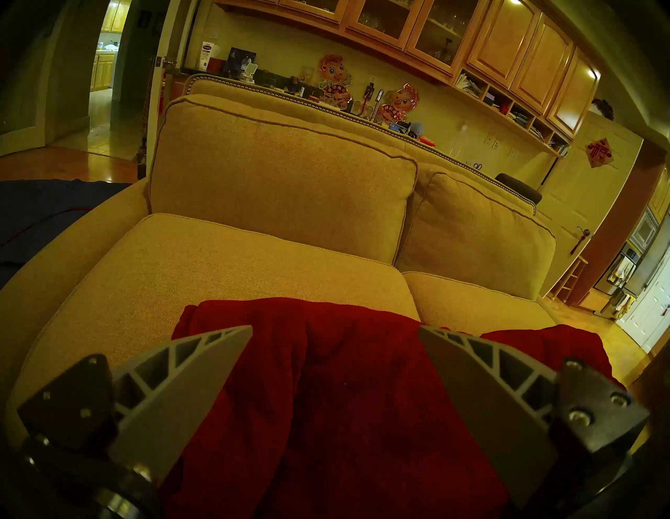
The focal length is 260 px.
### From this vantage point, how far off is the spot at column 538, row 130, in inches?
Depth: 73.5 inches.

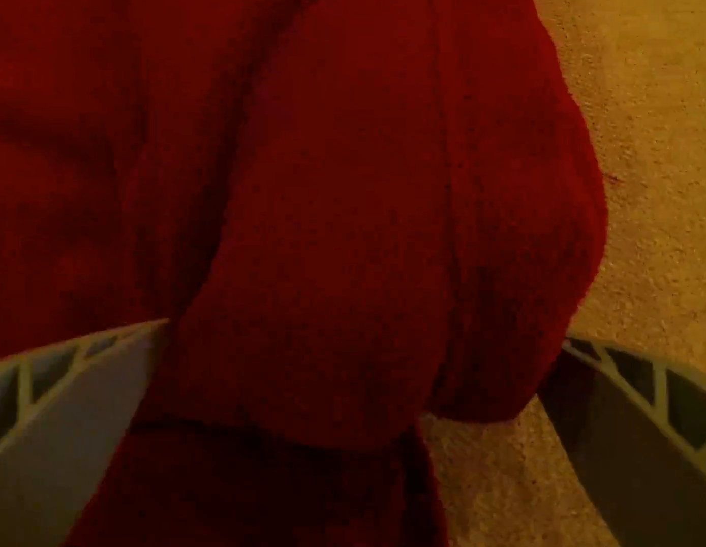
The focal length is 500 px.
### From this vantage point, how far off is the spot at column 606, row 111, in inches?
Depth: 6.9 inches.

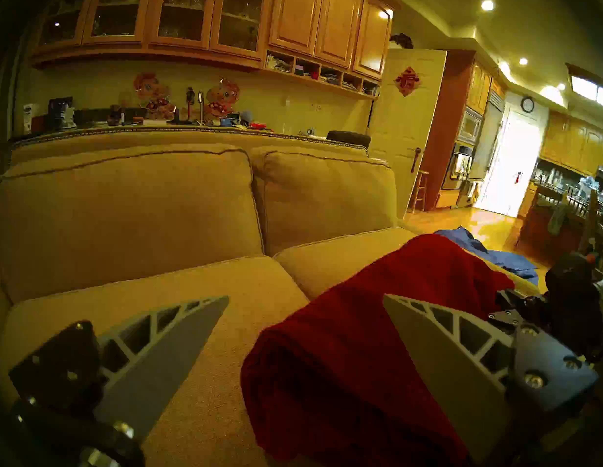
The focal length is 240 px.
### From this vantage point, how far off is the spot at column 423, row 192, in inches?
Depth: 131.3 inches.

